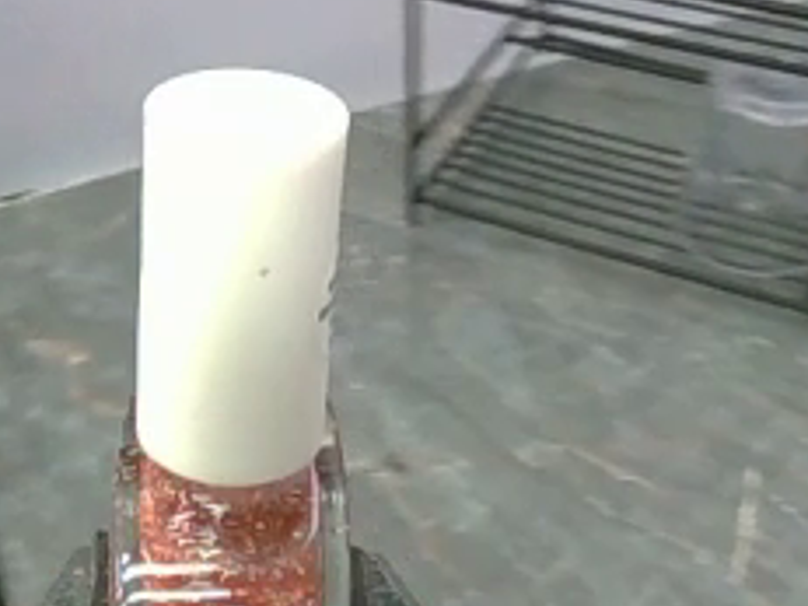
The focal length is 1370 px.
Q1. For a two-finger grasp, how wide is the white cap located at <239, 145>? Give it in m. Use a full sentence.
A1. The width of the white cap located at <239, 145> is 0.015 metres.

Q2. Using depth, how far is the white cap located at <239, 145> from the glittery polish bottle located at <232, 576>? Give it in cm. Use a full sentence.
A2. As the crow flies, the white cap located at <239, 145> to the glittery polish bottle located at <232, 576> is 3.5 centimetres.

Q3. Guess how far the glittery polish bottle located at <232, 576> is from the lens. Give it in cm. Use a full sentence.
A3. The distance between the lens and the glittery polish bottle located at <232, 576> is 11.1 centimetres.

